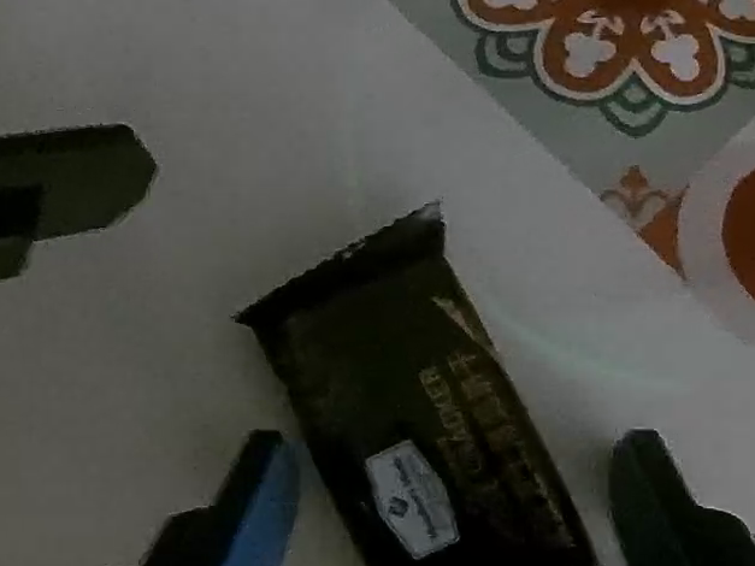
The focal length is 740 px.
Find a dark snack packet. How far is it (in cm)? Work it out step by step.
Pixel: (425, 447)
Edges: (357, 544), (545, 453)
Apparent size = √((545 − 357)² + (544 − 453)²) = 209 px
True size ≈ 3.3 cm
Depth = focal length × true size ÷ apparent size = 740 × 3.3 ÷ 209 = 11.7 cm
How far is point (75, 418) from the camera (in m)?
0.124
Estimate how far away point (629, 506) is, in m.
0.105
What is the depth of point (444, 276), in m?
0.125
